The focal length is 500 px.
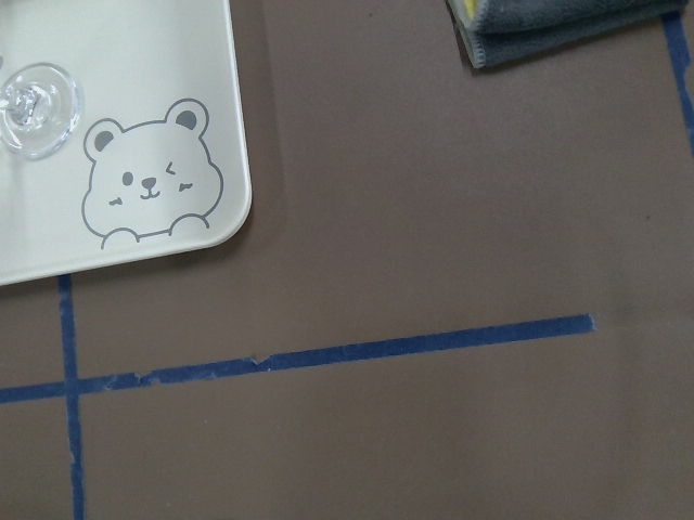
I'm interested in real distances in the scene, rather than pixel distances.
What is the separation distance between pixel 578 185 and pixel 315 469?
0.223m

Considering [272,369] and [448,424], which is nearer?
[448,424]

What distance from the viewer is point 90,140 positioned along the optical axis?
34.8 cm

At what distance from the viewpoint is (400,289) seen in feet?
0.971

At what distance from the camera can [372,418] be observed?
29.1 cm

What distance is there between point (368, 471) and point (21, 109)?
1.126 feet

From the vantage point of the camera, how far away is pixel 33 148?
1.168ft

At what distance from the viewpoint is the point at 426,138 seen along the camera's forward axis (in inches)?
11.92

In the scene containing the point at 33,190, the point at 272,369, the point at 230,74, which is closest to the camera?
the point at 272,369

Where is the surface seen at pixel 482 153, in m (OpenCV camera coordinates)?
(0.079, -0.062, 0.295)

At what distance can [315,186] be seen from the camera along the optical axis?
313 mm

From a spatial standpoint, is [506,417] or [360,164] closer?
[506,417]

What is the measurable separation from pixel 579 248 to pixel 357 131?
147 millimetres

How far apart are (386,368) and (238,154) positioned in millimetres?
164

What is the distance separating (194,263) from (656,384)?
0.276 metres

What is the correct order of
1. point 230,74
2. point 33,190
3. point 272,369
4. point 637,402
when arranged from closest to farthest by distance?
1. point 637,402
2. point 272,369
3. point 230,74
4. point 33,190

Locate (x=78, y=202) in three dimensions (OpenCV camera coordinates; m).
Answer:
(-0.185, -0.039, 0.344)

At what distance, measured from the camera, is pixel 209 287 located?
320 millimetres

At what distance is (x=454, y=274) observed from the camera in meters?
0.291

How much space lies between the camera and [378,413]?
0.291m

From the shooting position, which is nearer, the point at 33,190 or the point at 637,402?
the point at 637,402

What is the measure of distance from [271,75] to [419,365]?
20.7cm

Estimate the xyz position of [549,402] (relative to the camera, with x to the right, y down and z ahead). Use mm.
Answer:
(110, 79, 274)
